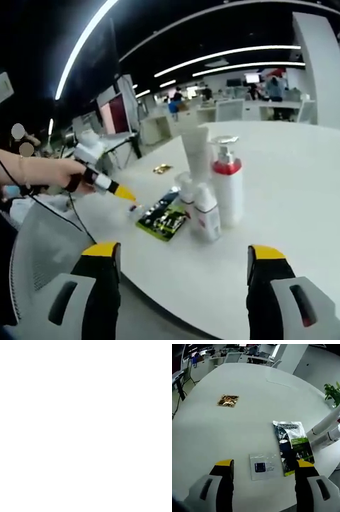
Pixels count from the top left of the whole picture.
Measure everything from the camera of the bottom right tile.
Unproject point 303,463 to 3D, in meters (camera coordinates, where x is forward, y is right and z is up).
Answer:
(0.079, 0.065, -0.050)

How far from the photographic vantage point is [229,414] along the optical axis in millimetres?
205

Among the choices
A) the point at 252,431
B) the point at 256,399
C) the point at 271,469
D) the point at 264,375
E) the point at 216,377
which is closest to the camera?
the point at 271,469

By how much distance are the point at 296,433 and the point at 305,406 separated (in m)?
0.229

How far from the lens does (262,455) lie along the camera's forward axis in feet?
0.533

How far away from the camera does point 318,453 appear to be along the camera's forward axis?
0.604ft

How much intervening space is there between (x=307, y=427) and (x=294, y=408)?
0.103m

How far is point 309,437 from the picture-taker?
203mm

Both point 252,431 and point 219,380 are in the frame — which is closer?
point 252,431

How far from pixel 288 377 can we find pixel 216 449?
87.7cm

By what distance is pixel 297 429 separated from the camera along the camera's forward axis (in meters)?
0.214

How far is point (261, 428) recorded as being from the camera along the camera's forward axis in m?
0.199

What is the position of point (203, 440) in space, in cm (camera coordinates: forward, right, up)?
(15.2, -13.5, -3.2)

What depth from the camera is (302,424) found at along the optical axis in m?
0.240

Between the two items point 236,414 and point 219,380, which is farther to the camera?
point 219,380

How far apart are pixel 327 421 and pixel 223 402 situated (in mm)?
332

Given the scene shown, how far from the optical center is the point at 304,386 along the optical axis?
58.9 cm
